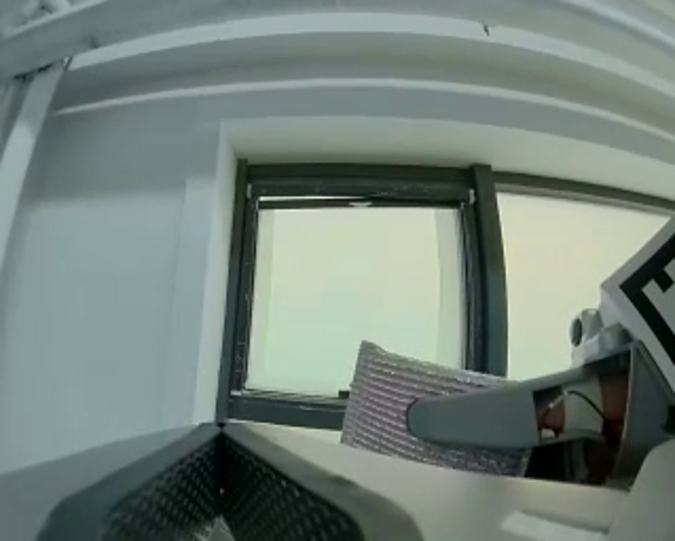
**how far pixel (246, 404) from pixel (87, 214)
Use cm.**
Approx. 85.3 centimeters

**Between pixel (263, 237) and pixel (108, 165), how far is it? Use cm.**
Approx. 62.9 centimeters

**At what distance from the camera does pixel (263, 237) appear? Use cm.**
Approx. 119.9 centimeters

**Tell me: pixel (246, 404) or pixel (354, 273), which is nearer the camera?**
Pixel (246, 404)

